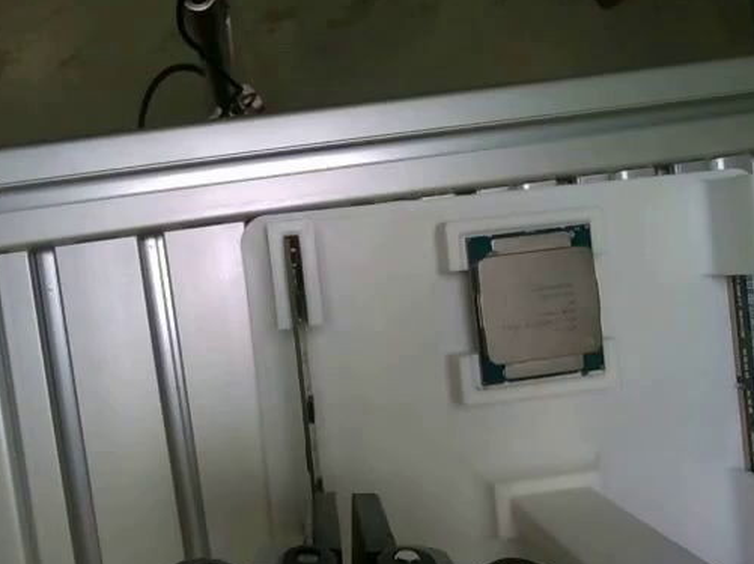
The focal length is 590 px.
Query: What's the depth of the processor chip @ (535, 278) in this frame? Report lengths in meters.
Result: 0.205 m
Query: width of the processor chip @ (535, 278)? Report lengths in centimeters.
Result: 4.3 cm
